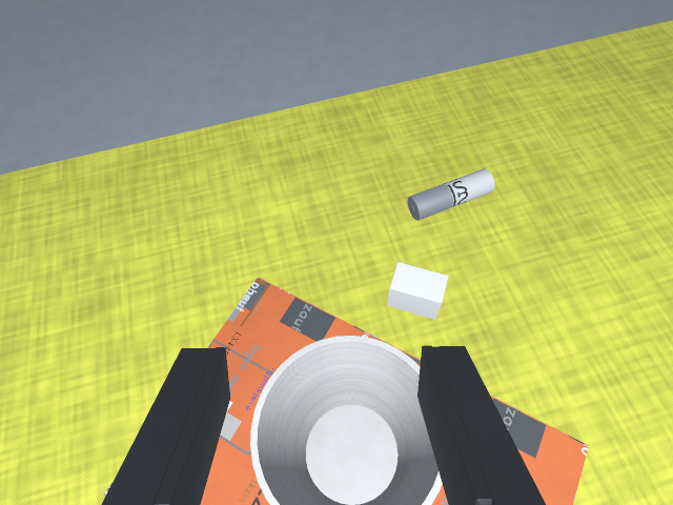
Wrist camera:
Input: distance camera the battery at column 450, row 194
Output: 365 mm.
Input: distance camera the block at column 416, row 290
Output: 311 mm.
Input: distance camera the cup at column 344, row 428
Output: 278 mm.
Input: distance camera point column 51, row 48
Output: 1743 mm.
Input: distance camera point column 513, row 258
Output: 356 mm.
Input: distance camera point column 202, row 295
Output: 351 mm.
